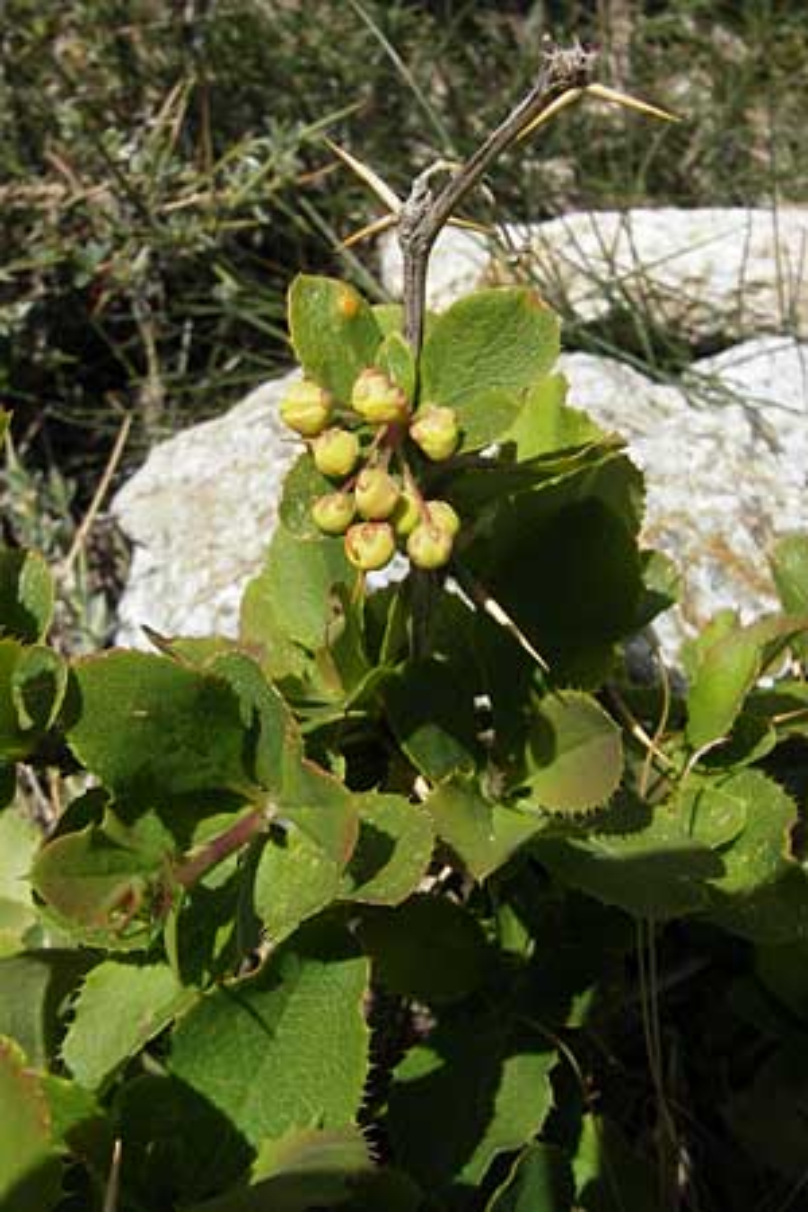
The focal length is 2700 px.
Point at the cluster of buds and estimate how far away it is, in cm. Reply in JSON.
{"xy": [373, 469], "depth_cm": 38.9}
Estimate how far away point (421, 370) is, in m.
0.412
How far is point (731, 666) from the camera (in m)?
0.476
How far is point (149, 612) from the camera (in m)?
0.638
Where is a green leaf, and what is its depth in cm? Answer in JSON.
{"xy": [284, 1038], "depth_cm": 43.7}
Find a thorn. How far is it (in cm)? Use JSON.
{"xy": [628, 103], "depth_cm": 38.5}
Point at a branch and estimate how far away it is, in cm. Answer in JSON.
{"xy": [469, 173], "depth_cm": 38.1}
